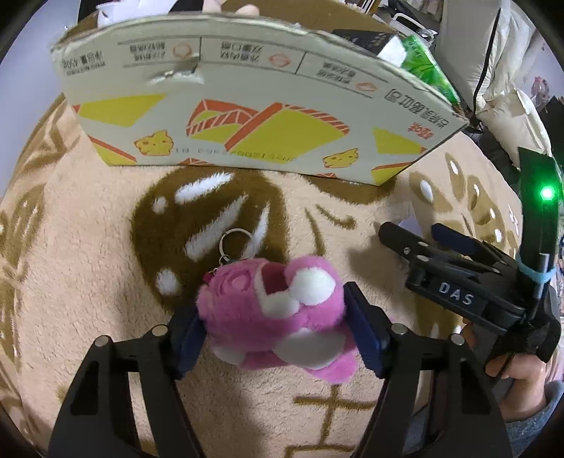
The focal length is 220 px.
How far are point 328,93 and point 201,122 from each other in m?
0.067

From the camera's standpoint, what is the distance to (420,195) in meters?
0.206

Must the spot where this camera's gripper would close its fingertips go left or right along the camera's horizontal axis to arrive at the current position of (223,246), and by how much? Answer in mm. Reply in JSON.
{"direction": "left", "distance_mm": 36}

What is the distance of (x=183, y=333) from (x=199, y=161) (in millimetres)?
112

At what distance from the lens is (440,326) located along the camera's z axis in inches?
6.49

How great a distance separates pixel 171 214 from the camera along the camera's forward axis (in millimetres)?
133

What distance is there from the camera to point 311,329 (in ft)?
0.295

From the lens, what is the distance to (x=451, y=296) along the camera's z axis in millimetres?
91

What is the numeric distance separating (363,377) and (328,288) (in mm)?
112

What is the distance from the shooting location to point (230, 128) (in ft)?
0.362

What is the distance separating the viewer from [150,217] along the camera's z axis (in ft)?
0.423

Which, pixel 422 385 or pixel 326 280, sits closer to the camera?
pixel 326 280

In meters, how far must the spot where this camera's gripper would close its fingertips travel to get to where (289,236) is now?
0.039

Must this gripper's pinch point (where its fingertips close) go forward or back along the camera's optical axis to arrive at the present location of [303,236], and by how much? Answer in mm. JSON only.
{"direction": "forward", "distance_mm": 26}

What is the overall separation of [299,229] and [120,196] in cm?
13.6

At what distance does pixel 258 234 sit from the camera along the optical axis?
0.148 metres

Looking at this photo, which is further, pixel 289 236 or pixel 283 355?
pixel 289 236

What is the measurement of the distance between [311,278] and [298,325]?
0.93 inches

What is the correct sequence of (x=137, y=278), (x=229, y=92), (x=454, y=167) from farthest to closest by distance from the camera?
(x=454, y=167) > (x=137, y=278) > (x=229, y=92)

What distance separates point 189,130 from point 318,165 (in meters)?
0.094

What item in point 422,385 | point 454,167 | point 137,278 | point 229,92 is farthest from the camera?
point 454,167

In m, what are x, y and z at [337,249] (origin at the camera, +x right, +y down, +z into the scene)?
(0.045, 0.015, 0.160)

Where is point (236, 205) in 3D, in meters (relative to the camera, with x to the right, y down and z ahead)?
(-0.029, -0.017, 0.149)

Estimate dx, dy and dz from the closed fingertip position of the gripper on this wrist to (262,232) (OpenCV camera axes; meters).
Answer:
(-0.011, -0.033, 0.019)

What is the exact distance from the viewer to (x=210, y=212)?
14.2 centimetres

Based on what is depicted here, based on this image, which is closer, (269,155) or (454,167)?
(269,155)

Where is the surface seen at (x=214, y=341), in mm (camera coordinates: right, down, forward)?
(-31, 54, 93)
